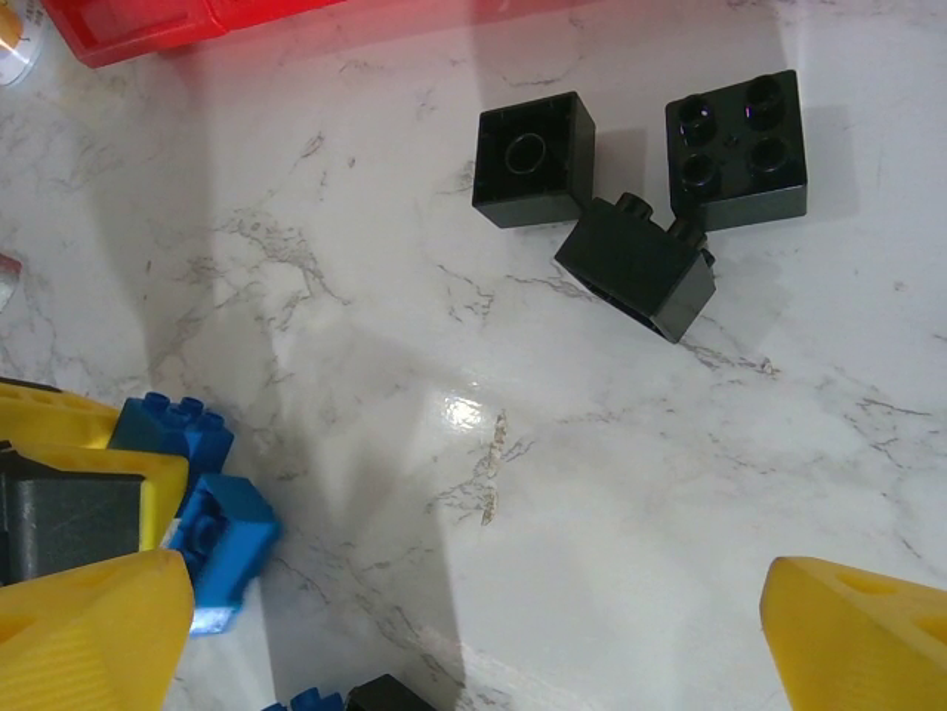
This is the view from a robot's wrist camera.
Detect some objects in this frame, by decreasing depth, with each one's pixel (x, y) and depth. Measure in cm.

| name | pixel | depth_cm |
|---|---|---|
| yellow and black object | [28, 412] | 21.1 |
| blue toy brick | [227, 532] | 19.7 |
| black toy brick | [536, 159] | 17.1 |
| yellow and black object | [62, 508] | 16.9 |
| black toy brick | [52, 520] | 16.8 |
| black toy brick | [736, 153] | 14.5 |
| black toy brick | [654, 276] | 13.8 |

